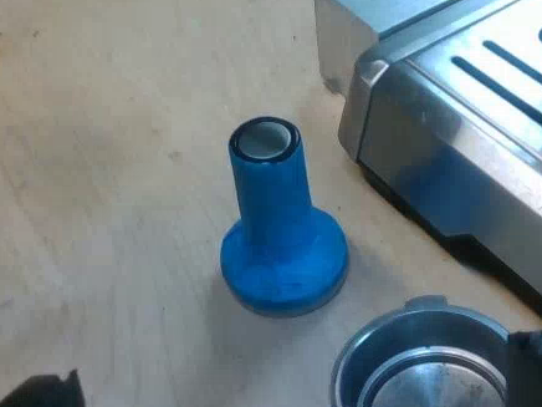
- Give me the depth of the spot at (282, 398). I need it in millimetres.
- 266mm
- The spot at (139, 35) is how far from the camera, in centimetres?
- 43.4cm
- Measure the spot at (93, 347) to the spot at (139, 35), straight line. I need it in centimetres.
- 20.7cm
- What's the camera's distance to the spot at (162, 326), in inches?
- 11.6in
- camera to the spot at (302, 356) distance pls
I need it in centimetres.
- 27.8cm
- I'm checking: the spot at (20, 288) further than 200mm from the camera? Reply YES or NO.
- YES
